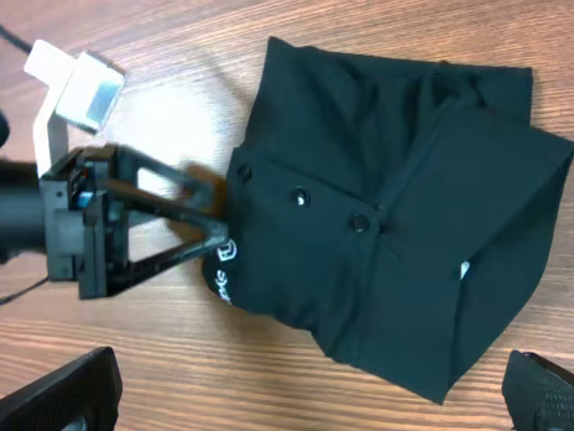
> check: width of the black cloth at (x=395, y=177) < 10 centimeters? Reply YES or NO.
NO
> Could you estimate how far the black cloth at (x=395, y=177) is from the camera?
Approximately 26 centimeters.
